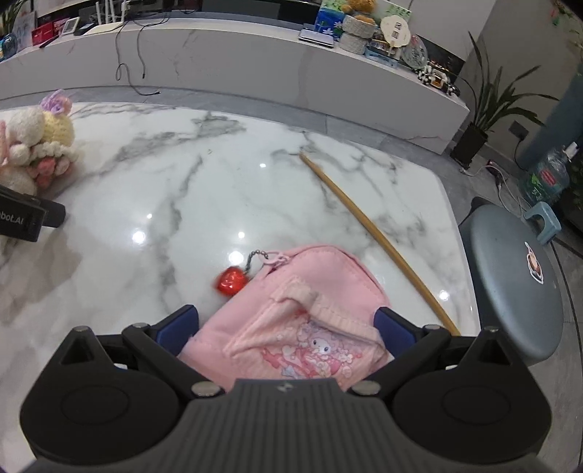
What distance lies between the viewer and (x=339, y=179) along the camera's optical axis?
0.25 m

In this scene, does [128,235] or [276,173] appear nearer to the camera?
[128,235]

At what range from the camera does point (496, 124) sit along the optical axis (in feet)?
3.82

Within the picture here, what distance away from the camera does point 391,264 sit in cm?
20.5

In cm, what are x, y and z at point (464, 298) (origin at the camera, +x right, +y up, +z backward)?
(15.8, -4.7, -20.4)

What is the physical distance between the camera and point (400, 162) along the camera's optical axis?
0.957 feet

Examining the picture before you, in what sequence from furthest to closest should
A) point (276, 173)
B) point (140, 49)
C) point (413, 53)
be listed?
point (413, 53) > point (140, 49) > point (276, 173)

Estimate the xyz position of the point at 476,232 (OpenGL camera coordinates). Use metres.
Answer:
(0.233, 0.016, -0.280)

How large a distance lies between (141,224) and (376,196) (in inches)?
8.00

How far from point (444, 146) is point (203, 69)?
1.17m

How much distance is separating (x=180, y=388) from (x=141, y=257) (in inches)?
5.23

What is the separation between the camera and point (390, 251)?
208 mm

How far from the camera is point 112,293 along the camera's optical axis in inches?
5.75

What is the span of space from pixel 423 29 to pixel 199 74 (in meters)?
1.06

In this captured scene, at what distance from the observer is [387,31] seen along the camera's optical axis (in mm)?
841

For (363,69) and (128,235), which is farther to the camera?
(363,69)

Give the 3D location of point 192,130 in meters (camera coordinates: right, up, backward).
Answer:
(-0.096, 0.116, -0.245)

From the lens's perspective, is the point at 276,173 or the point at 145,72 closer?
the point at 276,173

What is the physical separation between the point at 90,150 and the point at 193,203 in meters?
0.14

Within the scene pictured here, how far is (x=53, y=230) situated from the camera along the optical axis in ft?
0.51

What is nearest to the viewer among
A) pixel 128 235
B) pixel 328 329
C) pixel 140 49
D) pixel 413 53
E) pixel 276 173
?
pixel 328 329

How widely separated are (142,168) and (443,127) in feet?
4.23

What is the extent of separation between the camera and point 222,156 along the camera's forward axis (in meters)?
0.23
